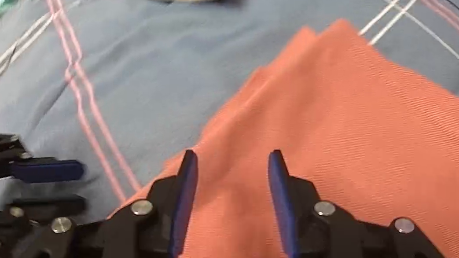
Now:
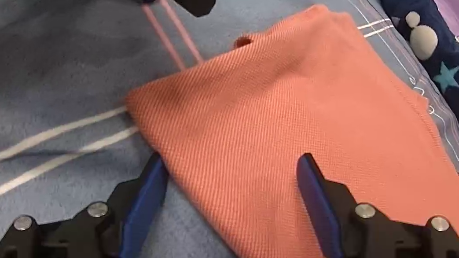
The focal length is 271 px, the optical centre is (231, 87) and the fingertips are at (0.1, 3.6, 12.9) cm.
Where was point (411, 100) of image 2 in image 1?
[453, 114]
